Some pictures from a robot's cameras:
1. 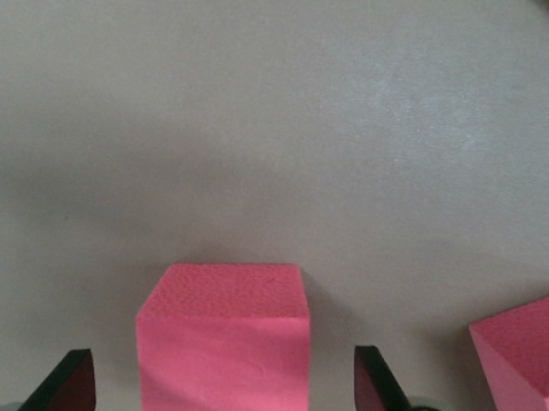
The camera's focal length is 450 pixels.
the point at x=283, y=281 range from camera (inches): 7.2
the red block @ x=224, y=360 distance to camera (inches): 5.9
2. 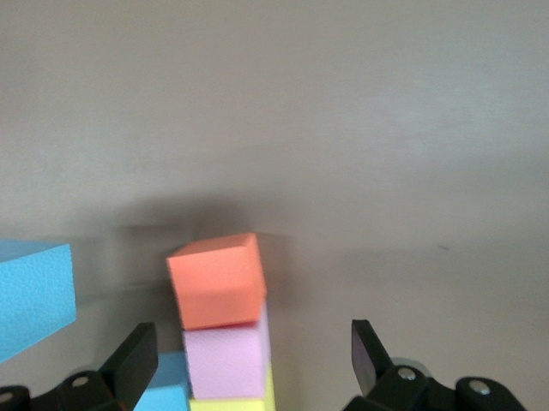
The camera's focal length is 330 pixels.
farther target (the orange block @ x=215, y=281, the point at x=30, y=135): point at x=30, y=135
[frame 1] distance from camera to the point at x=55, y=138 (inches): 7.6
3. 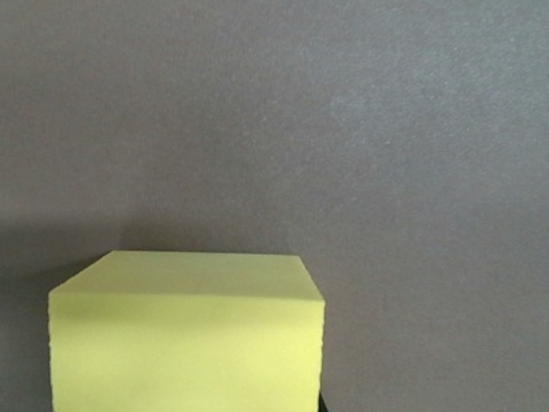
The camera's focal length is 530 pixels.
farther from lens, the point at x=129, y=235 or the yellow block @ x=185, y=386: point at x=129, y=235
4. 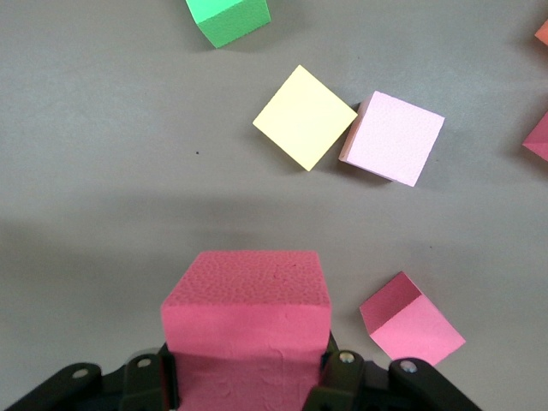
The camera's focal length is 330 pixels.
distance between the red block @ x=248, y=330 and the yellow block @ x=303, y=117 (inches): 7.6
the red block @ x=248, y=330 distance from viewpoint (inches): 4.6
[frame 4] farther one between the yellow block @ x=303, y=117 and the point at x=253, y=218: point at x=253, y=218
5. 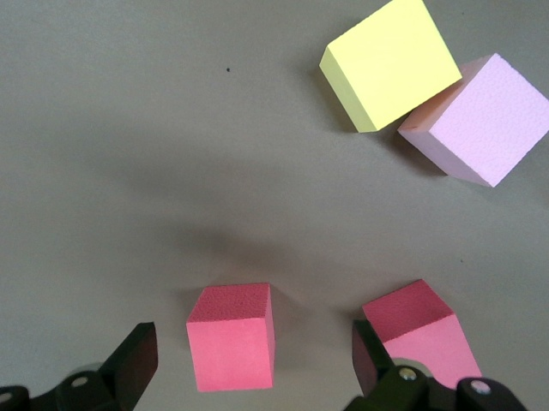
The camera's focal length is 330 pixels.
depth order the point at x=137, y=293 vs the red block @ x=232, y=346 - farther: point at x=137, y=293
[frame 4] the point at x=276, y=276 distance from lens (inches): 5.5
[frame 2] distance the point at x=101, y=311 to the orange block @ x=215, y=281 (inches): 6.2
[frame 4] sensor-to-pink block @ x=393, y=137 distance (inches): 10.4
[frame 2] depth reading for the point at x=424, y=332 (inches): 12.4
